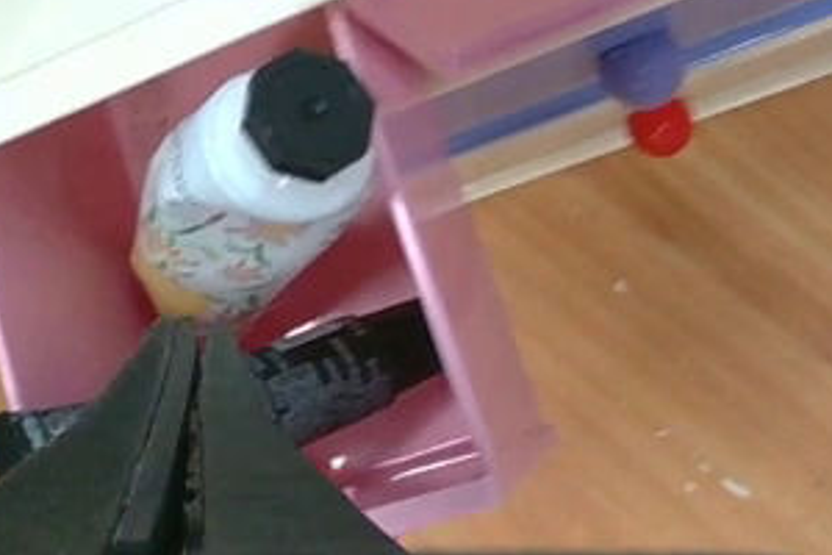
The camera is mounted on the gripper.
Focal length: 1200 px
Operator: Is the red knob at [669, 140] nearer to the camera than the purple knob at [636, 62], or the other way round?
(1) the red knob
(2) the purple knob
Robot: (2)
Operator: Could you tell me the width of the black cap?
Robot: 0.015 m
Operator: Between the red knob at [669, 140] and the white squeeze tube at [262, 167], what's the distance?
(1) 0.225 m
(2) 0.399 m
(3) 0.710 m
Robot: (1)
